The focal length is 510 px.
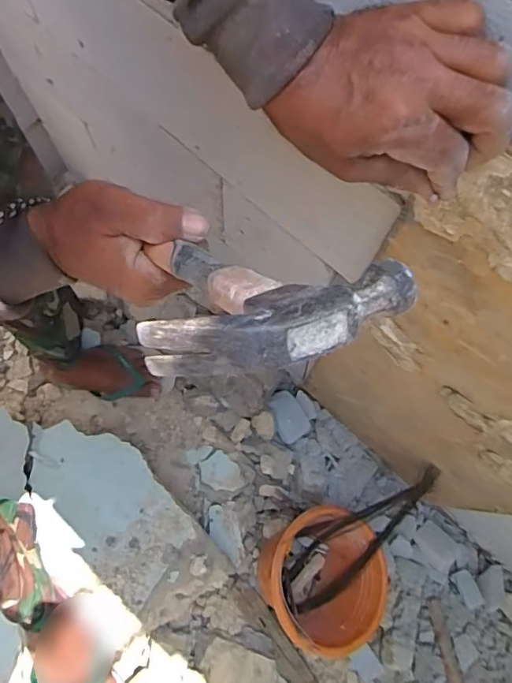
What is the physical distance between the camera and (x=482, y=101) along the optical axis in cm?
27.3

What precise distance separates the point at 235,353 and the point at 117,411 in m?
1.03

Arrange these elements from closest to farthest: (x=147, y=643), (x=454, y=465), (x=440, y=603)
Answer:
(x=454, y=465) → (x=147, y=643) → (x=440, y=603)

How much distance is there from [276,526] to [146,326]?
1041mm

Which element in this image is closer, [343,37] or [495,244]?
[343,37]

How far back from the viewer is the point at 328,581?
3.672 feet

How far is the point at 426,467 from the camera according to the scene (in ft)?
3.11

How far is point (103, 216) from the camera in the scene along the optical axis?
325 mm

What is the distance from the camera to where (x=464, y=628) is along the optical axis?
1120 mm

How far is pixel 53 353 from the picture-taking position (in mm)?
1006

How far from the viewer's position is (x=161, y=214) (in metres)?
0.32

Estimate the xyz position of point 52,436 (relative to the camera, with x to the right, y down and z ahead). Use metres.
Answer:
(-0.411, 0.192, 1.029)

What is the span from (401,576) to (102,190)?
3.579ft

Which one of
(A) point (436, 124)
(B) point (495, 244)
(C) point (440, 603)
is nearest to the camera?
(A) point (436, 124)

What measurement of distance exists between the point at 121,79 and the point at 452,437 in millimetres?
685

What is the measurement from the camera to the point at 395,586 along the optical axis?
1132mm

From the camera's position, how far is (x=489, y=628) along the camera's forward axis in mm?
1132

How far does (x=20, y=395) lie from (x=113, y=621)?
0.53m

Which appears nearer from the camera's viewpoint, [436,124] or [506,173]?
[436,124]

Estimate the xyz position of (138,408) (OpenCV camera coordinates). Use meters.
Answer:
(-0.269, 0.152, 1.163)

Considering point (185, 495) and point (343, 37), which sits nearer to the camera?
point (343, 37)

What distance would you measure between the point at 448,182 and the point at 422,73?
7.1cm

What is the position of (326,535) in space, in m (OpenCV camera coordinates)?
(0.140, 0.384, 1.007)
